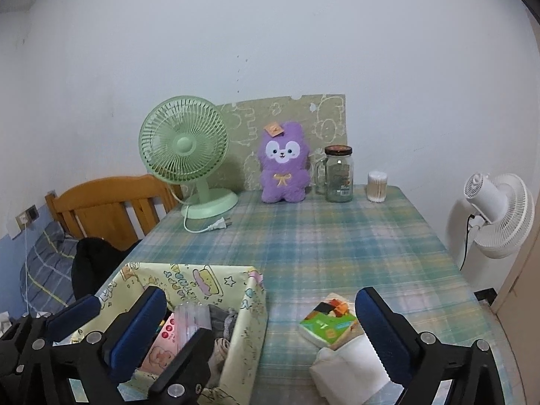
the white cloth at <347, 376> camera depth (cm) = 18.5
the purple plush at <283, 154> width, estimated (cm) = 12.3
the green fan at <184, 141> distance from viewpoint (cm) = 45.7
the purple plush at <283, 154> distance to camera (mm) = 571
